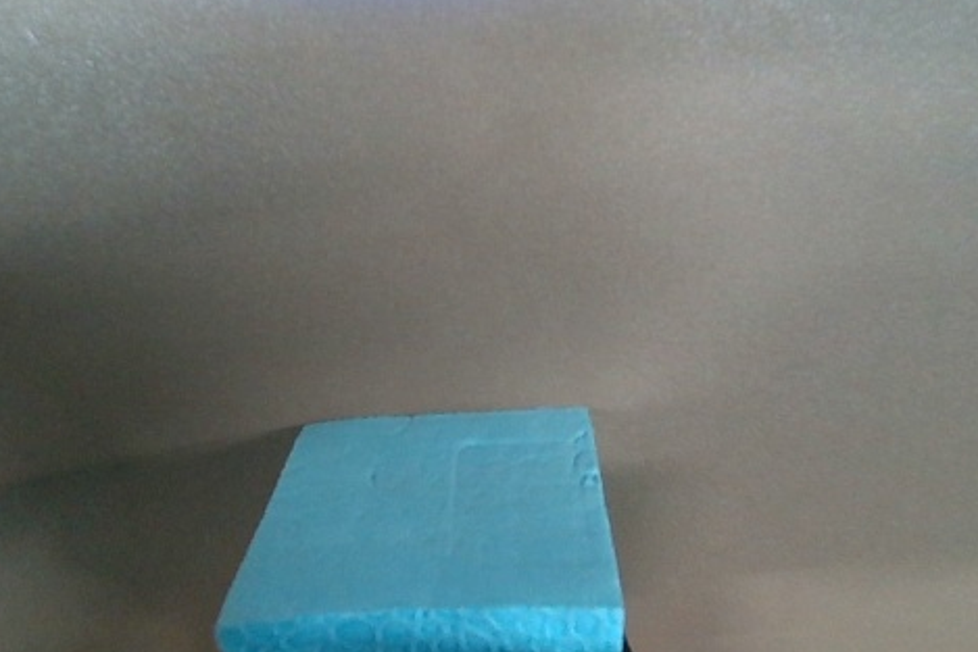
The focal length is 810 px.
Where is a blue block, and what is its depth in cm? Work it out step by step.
Pixel: (422, 623)
Edges: (217, 627), (622, 620)
Size in the image = sqrt((622 - 217)**2 + (627 - 620)**2) = 405 px
Physical size ~ 5.6 cm
Depth = focal length * physical size / size in the image = 810 * 5.6 / 405 = 11.2 cm
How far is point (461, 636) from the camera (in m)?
0.11
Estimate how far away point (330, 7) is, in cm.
13.7
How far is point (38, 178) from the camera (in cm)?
15.1
